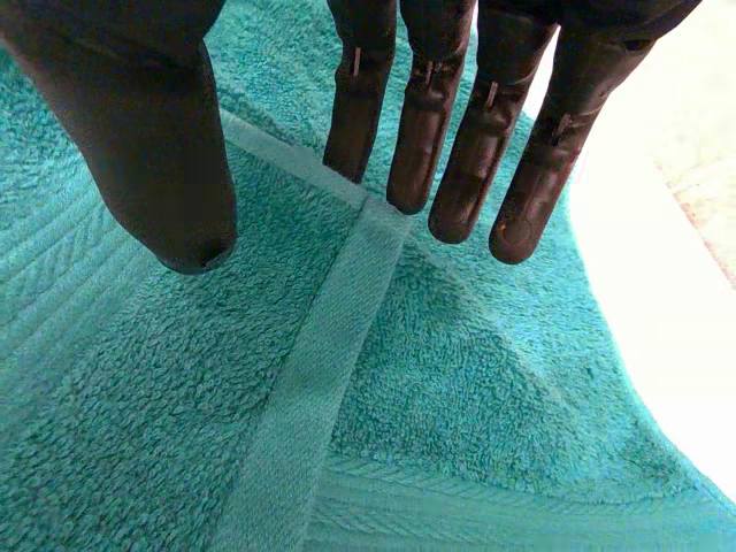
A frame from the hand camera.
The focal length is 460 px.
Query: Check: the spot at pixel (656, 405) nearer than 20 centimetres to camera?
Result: No.
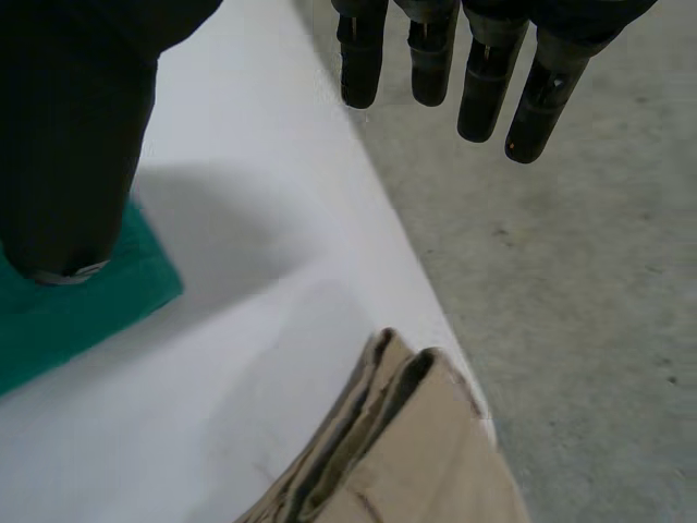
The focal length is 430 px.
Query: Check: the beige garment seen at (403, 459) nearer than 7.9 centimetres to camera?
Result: No.
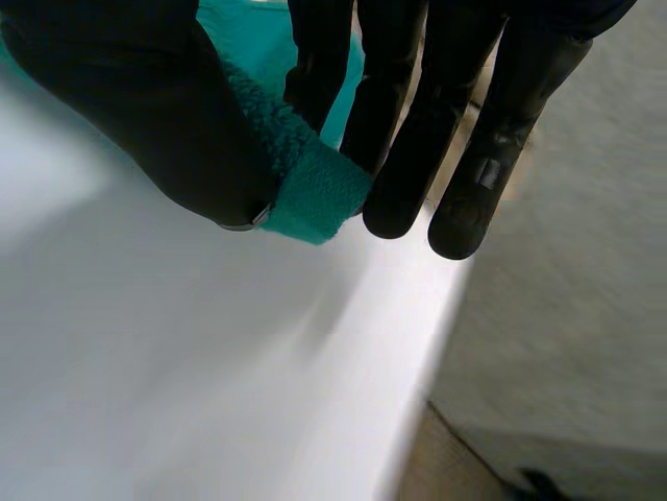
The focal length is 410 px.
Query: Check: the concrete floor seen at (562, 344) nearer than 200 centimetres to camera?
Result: Yes.
